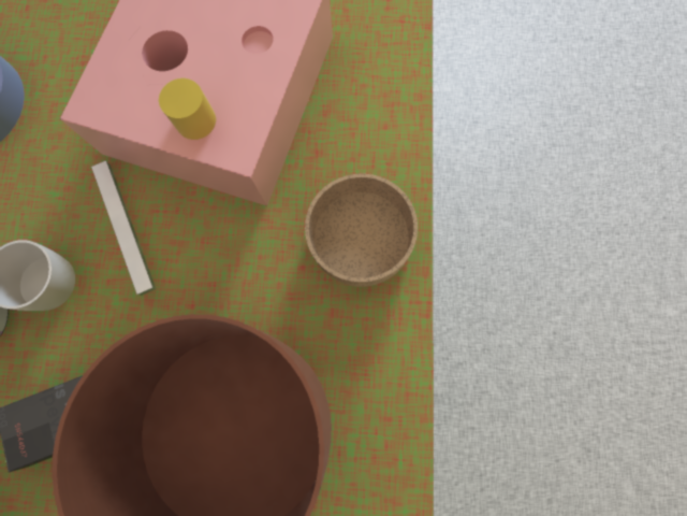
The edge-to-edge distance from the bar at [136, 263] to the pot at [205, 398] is 5.0 centimetres.
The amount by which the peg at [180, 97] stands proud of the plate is 2.8 centimetres.
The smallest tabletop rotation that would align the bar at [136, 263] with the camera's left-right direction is 65 degrees.
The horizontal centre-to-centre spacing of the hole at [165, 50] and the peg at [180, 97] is 5.9 centimetres.
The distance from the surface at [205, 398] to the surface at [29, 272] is 16.2 centimetres.
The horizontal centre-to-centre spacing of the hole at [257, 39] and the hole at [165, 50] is 6.4 centimetres.
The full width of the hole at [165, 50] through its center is 3.2 centimetres.
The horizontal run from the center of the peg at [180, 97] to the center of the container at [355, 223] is 12.6 centimetres.
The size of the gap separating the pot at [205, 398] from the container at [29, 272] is 8.6 centimetres.
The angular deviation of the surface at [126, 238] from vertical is 89 degrees.
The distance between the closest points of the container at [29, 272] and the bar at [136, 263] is 3.8 centimetres.
